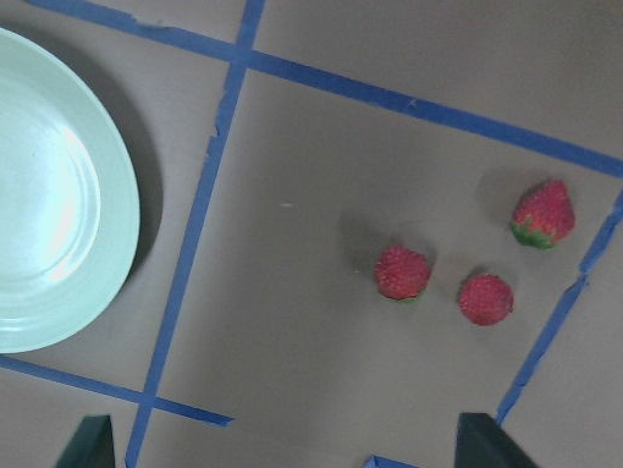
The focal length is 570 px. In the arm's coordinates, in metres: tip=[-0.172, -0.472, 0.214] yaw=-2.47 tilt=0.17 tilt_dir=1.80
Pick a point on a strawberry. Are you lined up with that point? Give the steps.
Strawberry: pixel (542, 219)
Where the gripper would land: (291, 233)
Error right in the image ≈ 0.139 m
Error up in the image ≈ 0.014 m
Image right, in the arm's axes = (cos(yaw), sin(yaw)) = (cos(-2.47), sin(-2.47)) = (-0.783, -0.622)
Image up, in the arm's axes = (-sin(yaw), cos(yaw)) = (0.622, -0.783)
Move = error right · image right + error up · image up = 0.139 · (-0.783, -0.622) + 0.014 · (0.622, -0.783) = (-0.100, -0.097) m
New position = tip + move = (-0.172, -0.472) + (-0.100, -0.097) = (-0.272, -0.569) m
Distance to move = √((-0.100)² + (-0.097)²) = 0.139 m
Lined up (within 0.02 m)? 0.139 ≥ 0.02, so no
